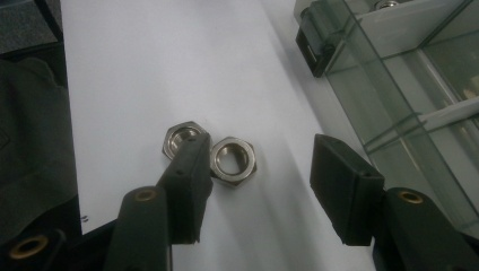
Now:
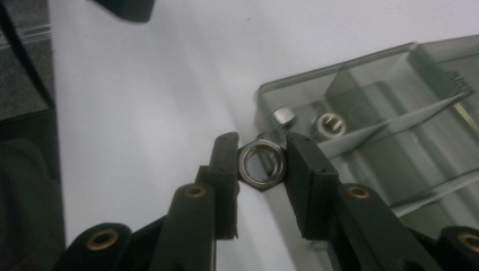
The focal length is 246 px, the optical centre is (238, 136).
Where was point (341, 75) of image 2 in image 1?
out of view
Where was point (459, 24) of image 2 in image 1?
out of view
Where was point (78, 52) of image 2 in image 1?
out of view
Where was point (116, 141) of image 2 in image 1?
[131, 30]
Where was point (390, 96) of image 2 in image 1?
out of view
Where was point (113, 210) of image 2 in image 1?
[127, 101]
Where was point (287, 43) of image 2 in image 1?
out of view
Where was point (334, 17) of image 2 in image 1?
out of view
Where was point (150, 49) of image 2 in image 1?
out of view
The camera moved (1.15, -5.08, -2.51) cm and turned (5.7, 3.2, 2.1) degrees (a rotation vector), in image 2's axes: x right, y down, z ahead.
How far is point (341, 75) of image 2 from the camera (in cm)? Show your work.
Same point in image 1: out of view, so can't triangulate
Depth ~ 16.9 cm
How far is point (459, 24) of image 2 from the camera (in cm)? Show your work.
Same point in image 1: out of view, so can't triangulate
Depth ~ 25.2 cm
